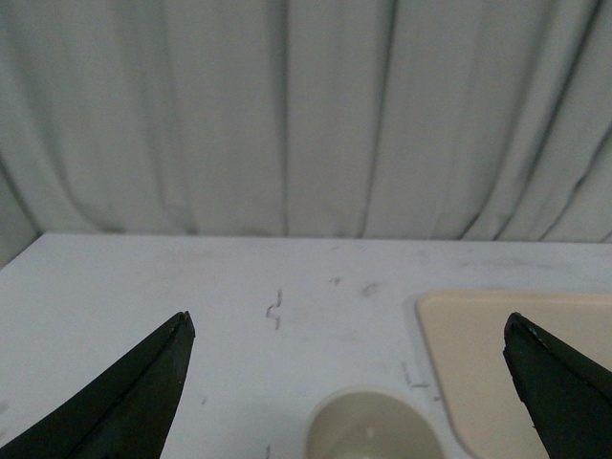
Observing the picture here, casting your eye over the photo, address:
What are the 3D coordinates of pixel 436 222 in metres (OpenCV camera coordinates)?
(0.200, -0.020, 0.584)

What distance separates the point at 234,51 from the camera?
0.433m

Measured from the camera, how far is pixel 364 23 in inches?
16.22

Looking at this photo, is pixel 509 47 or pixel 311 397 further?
pixel 509 47

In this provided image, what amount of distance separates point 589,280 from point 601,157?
0.171m

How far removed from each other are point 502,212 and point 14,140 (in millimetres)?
695

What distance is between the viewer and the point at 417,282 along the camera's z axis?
1.716 ft

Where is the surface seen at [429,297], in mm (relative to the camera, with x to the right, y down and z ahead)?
(160, 81, 491)

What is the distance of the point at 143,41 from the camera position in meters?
0.440

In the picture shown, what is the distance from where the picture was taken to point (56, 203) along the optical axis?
573mm

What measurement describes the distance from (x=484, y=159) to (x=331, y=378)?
35.7 cm

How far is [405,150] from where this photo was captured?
49.9cm

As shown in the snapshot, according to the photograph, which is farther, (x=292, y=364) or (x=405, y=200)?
(x=405, y=200)

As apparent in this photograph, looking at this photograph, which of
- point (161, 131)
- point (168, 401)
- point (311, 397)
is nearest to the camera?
point (168, 401)

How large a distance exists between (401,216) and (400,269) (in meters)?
0.081

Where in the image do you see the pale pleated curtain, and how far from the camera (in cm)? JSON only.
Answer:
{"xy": [306, 116], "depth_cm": 47.2}

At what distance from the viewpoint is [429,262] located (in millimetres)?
565

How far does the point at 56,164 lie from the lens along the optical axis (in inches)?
21.07
